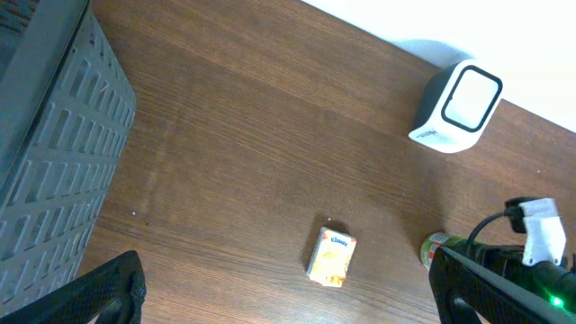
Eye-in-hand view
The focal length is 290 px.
How much farther forward along the tool axis is the grey slatted basket at (54, 153) than the fingertips?
[a] 2.0 in
[b] 8.3 in
[c] 4.1 in
[d] 1.0 in
-> c
